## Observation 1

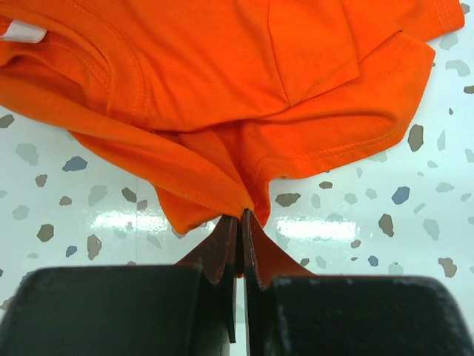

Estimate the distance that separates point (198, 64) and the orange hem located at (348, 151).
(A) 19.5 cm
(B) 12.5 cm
B

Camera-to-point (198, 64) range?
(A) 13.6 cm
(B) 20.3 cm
B

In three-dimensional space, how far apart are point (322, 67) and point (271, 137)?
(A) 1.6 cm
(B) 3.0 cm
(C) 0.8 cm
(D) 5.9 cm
D

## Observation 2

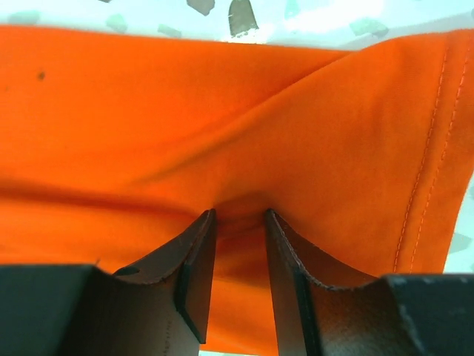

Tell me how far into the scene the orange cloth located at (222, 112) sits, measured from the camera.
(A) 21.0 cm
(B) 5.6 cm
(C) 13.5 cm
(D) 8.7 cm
C

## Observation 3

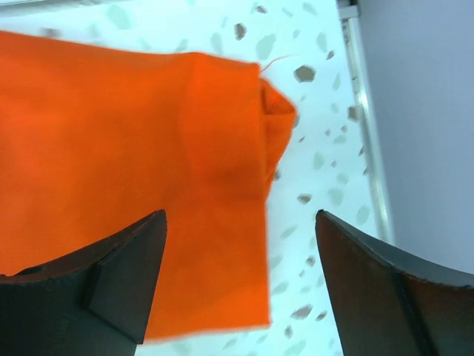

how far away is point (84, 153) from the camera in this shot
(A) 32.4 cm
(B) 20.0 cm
B

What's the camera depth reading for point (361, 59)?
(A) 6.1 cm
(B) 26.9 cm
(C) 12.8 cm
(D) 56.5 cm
B

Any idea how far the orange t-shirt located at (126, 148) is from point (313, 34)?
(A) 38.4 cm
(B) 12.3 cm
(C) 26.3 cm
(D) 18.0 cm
D

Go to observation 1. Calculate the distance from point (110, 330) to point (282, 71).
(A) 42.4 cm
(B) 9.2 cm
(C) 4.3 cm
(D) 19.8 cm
D

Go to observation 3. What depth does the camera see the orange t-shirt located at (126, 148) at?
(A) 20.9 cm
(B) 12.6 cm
A

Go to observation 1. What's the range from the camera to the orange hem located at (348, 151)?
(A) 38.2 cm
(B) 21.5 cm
B

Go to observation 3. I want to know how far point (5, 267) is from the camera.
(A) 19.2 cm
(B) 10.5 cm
A

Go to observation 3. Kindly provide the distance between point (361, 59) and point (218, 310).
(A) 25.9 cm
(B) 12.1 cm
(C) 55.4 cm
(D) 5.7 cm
A

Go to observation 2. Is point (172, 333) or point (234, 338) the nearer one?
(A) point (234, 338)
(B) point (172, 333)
B

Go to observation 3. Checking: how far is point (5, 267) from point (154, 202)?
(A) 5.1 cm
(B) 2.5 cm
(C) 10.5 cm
C

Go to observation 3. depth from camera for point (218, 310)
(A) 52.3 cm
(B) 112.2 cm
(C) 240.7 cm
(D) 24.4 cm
D

